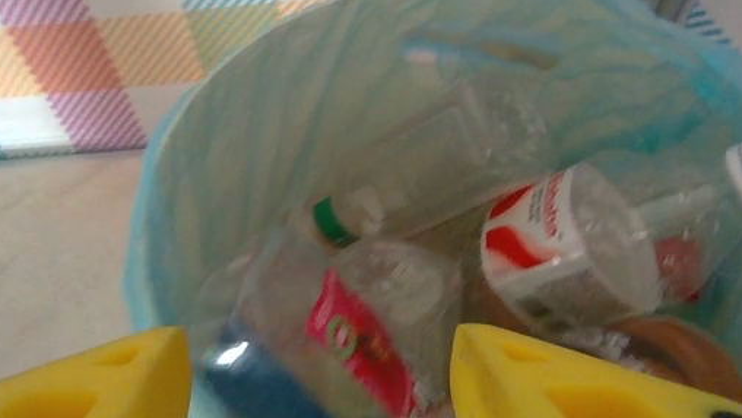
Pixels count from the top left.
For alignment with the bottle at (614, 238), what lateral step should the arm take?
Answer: Close to 12.2 centimetres right.
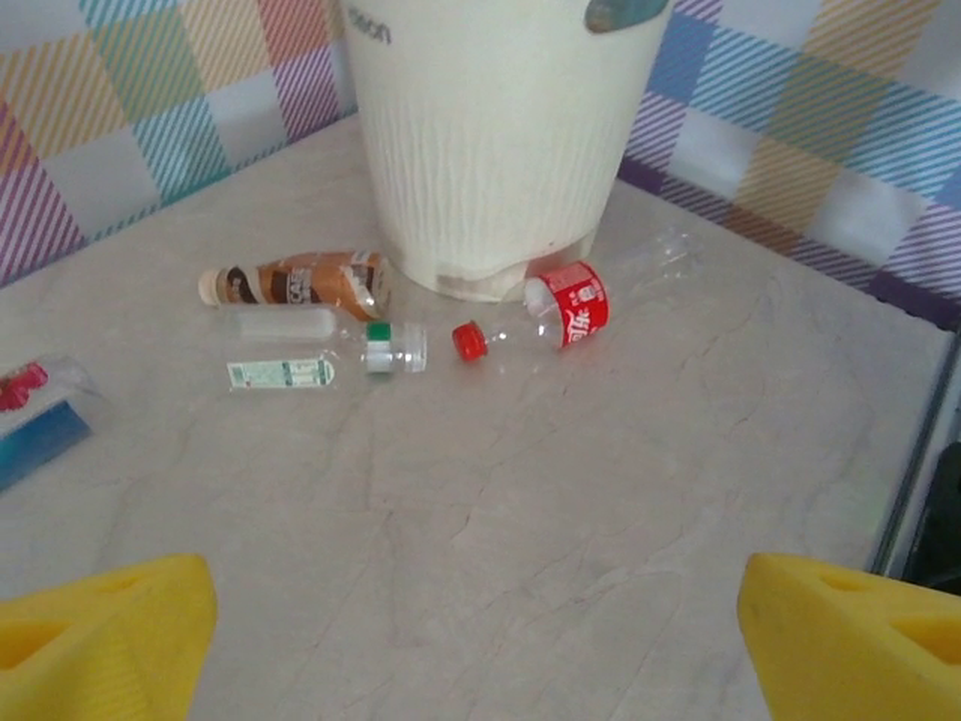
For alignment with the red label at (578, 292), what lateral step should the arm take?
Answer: Close to 8.9 centimetres right.
